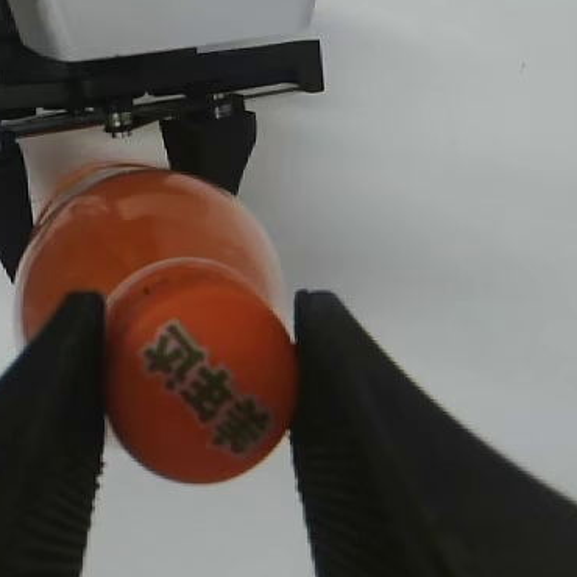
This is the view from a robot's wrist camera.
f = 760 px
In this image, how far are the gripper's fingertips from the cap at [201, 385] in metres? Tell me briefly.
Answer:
Estimated at 0.017 m.
